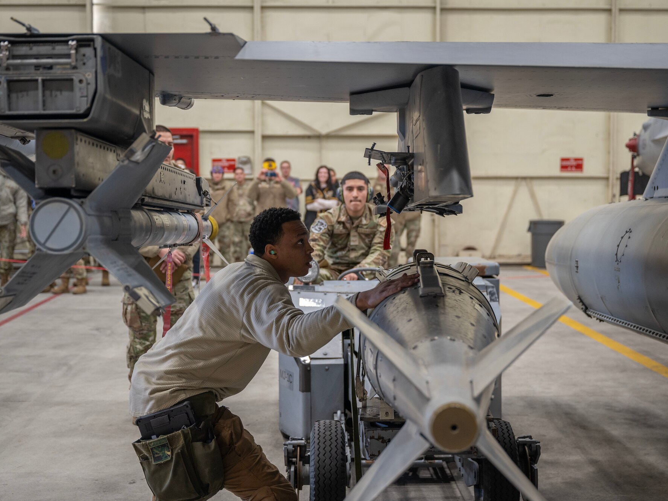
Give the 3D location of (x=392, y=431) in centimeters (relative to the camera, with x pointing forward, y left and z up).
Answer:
(251, -24, -75)

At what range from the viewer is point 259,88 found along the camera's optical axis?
3.13 meters

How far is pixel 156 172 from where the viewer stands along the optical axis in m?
2.70

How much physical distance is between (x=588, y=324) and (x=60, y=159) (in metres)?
7.56

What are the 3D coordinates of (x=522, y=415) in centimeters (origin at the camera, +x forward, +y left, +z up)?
(474, -147, -129)

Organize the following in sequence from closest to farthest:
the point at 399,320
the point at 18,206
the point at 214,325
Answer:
the point at 399,320, the point at 214,325, the point at 18,206

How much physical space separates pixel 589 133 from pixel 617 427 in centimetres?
1146

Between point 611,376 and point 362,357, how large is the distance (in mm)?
4121

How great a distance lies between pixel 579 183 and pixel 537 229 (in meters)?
1.75

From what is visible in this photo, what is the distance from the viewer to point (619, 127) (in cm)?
1418

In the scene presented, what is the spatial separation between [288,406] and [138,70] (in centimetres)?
233

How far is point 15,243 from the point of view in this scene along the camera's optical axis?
405 inches

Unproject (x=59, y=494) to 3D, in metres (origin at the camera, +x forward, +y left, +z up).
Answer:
(3.39, 1.53, -1.36)

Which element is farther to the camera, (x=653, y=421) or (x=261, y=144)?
(x=261, y=144)

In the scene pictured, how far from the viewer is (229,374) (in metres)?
2.74

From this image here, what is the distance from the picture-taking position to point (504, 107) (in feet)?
11.6

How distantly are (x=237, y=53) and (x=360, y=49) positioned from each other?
51 centimetres

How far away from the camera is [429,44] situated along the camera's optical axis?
255 centimetres

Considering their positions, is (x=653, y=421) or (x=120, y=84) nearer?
(x=120, y=84)

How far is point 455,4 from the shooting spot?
1393cm

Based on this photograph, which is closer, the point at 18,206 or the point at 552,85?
the point at 552,85

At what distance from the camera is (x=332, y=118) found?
46.3ft

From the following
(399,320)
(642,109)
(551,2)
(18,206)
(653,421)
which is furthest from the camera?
(551,2)
